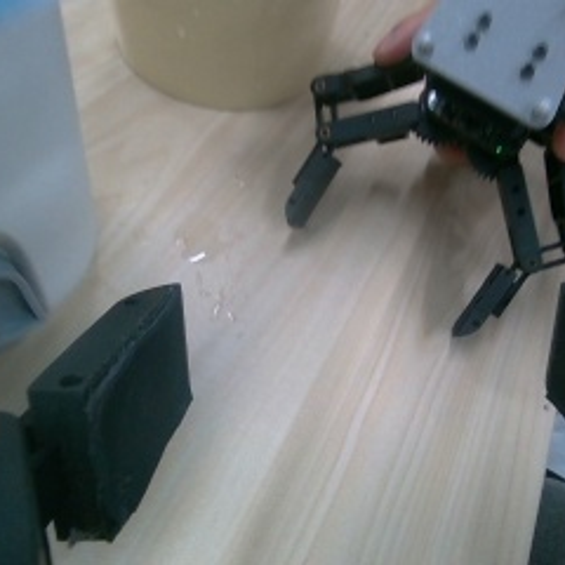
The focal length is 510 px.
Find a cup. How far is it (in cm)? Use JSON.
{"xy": [229, 52], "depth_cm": 27.2}
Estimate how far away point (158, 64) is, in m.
0.284
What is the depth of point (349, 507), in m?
0.198
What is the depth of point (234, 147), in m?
0.291
